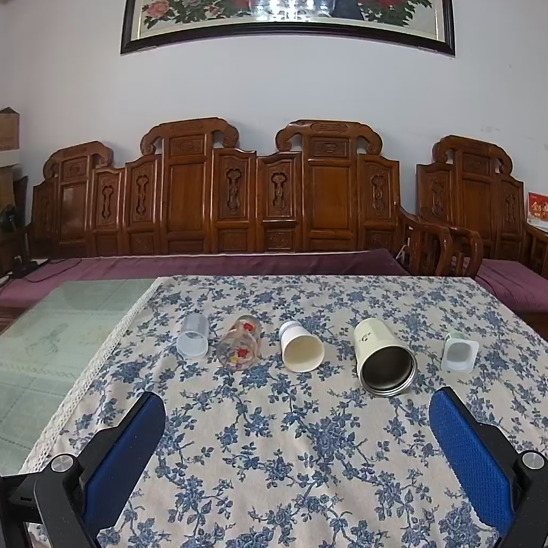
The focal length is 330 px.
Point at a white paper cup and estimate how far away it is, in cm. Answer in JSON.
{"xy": [299, 346], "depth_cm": 53.9}
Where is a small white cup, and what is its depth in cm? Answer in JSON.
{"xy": [459, 350], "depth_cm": 53.5}
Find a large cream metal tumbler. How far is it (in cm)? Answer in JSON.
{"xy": [382, 356], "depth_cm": 49.4}
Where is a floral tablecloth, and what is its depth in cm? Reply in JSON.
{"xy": [298, 445], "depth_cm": 40.1}
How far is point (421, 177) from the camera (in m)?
1.532
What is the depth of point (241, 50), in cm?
131.2
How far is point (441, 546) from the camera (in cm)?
25.3
